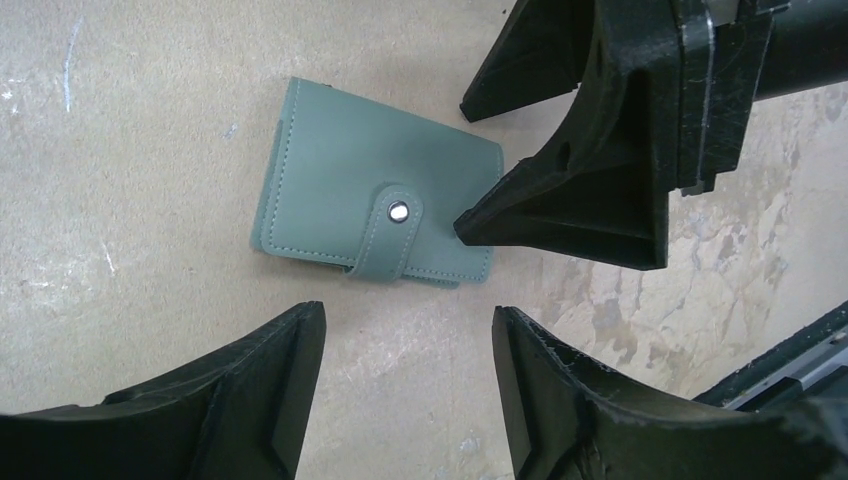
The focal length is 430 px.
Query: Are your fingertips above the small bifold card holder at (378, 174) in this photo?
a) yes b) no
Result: b
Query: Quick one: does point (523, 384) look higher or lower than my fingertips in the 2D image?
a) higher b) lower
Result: b
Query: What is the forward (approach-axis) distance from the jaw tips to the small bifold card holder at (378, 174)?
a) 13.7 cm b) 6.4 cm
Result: b
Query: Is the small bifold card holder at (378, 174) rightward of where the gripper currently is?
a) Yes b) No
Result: b
